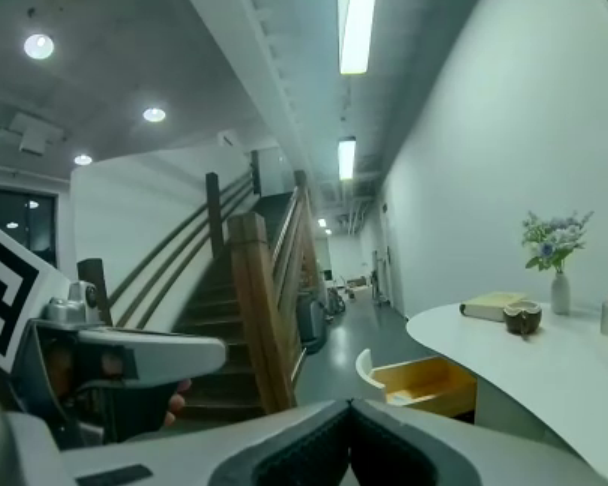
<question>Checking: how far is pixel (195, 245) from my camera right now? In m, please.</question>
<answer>2.887 meters</answer>
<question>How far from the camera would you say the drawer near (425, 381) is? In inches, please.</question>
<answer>23.2 inches</answer>
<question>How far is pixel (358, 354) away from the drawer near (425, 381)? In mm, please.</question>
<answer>1574 millimeters</answer>
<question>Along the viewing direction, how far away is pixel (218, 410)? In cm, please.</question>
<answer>128.1 centimeters</answer>
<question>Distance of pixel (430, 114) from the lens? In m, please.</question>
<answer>1.499 meters</answer>
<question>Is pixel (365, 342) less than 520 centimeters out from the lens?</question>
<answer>yep</answer>
